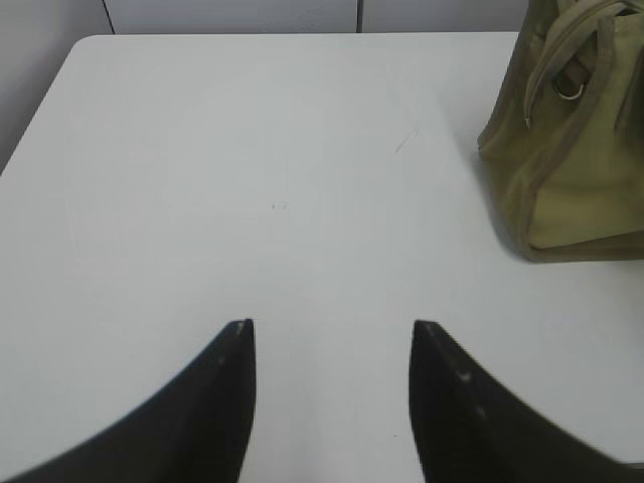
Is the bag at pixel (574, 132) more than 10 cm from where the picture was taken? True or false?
true
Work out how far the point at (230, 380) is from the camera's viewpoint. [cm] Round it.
9 cm
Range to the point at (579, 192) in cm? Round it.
38 cm
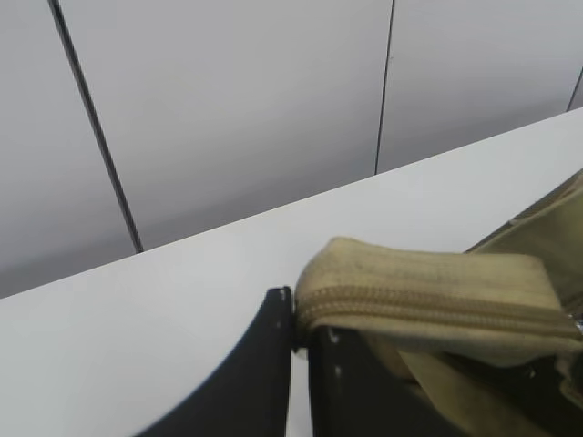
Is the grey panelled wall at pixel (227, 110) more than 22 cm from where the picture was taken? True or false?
true
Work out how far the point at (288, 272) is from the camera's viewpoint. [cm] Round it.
44 cm
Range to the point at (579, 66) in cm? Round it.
73 cm
